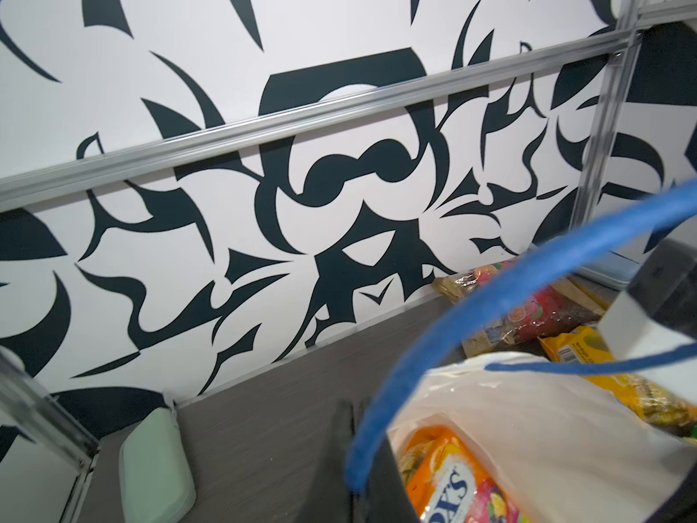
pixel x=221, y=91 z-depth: 39.3 centimeters
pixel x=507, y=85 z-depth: 54.5 centimeters
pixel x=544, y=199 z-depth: 71.8 centimeters
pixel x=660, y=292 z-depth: 10.4 centimeters
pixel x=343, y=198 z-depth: 53.0 centimeters
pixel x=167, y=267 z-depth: 47.3 centimeters
